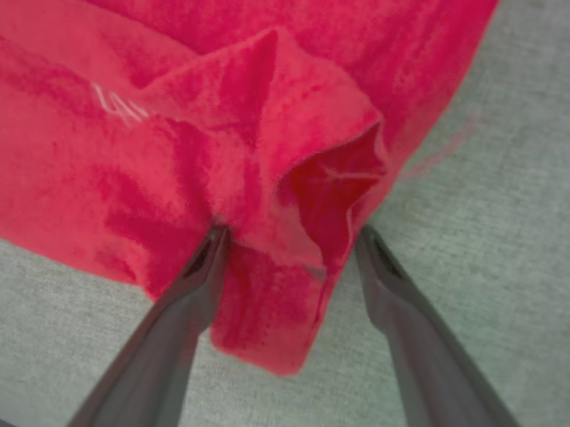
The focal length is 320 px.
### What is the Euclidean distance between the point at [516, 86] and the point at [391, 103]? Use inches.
They're about 1.2 in apart.

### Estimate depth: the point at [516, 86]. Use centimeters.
It's about 7.7 cm away.

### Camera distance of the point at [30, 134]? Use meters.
Looks like 0.092 m.

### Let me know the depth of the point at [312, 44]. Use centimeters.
Its depth is about 7.8 cm.

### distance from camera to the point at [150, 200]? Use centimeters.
Looks like 9.5 cm.

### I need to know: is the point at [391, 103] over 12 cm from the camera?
no

